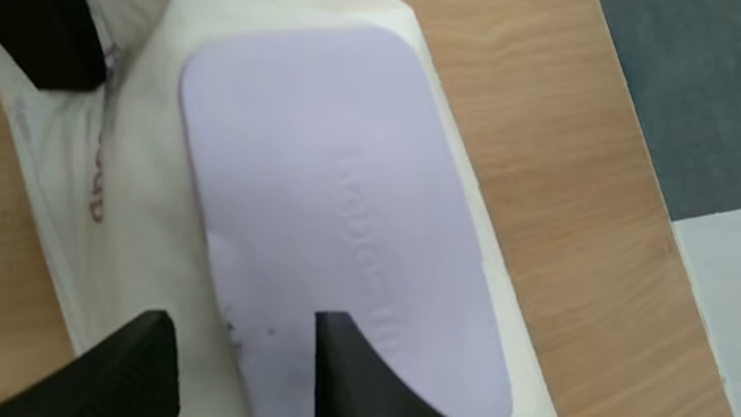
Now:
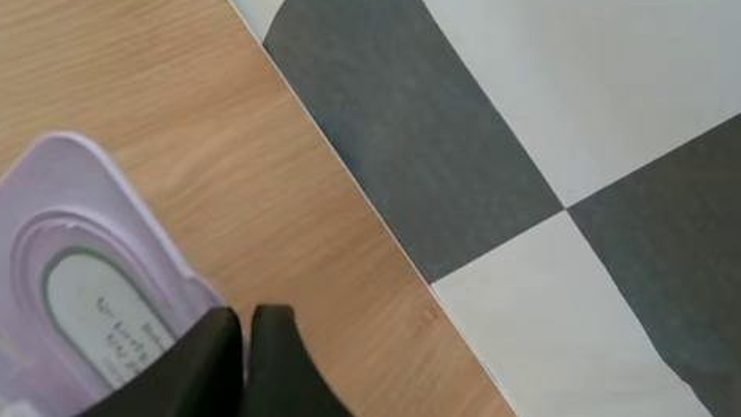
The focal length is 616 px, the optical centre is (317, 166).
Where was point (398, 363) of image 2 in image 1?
[630, 276]
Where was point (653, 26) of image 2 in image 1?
out of view
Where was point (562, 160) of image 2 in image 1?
out of view
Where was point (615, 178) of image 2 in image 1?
out of view
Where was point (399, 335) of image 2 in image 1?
[637, 252]
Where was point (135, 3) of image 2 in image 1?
out of view
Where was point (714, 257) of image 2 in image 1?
out of view
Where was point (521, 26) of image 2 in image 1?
out of view
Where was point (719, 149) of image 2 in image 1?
out of view
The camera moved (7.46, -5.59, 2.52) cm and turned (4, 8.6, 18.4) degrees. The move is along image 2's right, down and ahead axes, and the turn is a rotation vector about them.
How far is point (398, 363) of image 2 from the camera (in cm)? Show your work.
Match in image 1: (630, 276)
Lens distortion: small
Corrected for the turn = (630, 276) rotated by (-4, -8.6, -18.4) degrees = (548, 227)
Parallax in x = 548 - 398 = 150 px
Pixels from centre = 548 - 317 = 231 px
Depth = (focal length * move right - pixels from centre * move ahead) / parallax = (616 * 7.46 - 231 * 2.52) / 150 = (4595.36 - 582.12) / 150 = 4013.24 / 150 = 26.8 cm
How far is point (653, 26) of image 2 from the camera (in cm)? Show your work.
Match in image 1: out of view, so can't triangulate
Depth ~ 20.5 cm
